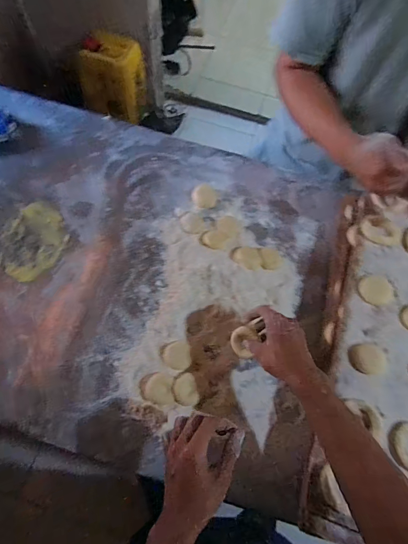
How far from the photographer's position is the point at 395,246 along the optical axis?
628mm

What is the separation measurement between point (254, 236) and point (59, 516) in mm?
541

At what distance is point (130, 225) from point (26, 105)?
374 mm

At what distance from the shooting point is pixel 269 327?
49.1 centimetres

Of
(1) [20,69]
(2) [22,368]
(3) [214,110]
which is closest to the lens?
(2) [22,368]

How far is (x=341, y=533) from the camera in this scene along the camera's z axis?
0.443 m

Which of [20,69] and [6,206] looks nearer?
[6,206]

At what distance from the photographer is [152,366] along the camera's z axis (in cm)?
55.8

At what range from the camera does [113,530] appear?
0.449 metres

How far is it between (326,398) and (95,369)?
0.348m

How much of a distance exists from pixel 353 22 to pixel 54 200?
58.1 centimetres

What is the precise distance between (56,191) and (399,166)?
593mm

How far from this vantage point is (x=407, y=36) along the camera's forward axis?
0.580 meters

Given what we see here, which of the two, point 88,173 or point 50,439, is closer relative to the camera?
point 50,439

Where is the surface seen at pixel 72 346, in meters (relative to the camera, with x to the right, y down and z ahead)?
(-0.215, 0.122, 0.565)

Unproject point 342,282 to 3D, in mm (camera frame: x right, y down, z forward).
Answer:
(237, 19, 610)

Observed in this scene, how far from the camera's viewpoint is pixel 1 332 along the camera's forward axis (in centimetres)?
57.0

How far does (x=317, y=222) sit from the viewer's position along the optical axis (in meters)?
0.711

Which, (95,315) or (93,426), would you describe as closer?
(93,426)

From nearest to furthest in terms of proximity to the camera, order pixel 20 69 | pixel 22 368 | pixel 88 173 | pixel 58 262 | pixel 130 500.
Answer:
1. pixel 130 500
2. pixel 22 368
3. pixel 58 262
4. pixel 88 173
5. pixel 20 69

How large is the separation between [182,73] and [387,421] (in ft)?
7.262

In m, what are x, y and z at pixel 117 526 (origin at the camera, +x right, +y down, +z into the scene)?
(-0.117, 0.345, 0.452)

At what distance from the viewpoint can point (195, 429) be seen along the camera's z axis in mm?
414
